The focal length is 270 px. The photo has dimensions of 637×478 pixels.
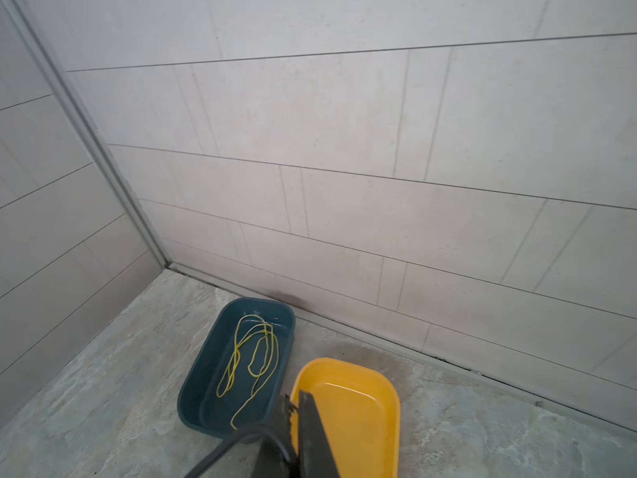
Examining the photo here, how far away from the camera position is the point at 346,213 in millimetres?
434

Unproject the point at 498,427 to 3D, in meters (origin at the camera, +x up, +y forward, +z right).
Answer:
(-0.280, 0.435, 0.284)

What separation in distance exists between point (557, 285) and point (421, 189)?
0.672 ft

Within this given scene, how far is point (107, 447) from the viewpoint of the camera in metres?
0.42

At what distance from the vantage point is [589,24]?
23.6 centimetres

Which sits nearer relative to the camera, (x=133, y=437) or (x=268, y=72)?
(x=268, y=72)

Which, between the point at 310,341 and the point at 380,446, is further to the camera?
the point at 310,341

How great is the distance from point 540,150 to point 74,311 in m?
0.90

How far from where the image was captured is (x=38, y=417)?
0.46 metres

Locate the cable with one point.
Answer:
(217, 455)

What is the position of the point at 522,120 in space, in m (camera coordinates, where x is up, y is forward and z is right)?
(0.105, 0.284, 0.193)

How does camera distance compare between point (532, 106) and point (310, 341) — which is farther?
point (310, 341)

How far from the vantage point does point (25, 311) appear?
511 mm

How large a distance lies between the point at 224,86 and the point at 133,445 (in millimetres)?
575

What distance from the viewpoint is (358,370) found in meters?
0.44

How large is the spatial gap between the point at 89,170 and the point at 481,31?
0.74m

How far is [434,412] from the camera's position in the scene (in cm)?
45.2

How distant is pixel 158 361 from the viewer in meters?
0.54
